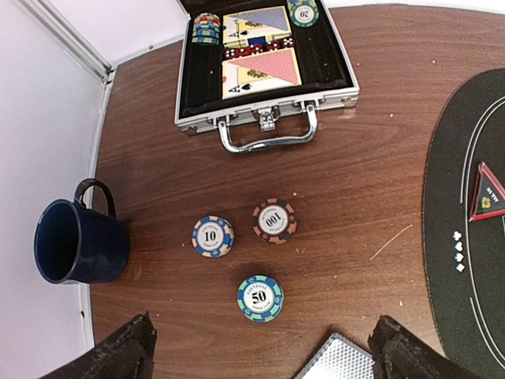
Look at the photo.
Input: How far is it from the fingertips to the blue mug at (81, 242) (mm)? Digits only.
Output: 204
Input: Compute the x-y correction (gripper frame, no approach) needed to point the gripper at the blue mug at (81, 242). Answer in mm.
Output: 169 to the left and 38 down
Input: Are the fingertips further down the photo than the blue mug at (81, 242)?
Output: Yes.
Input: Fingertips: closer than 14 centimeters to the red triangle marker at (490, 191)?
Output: No.
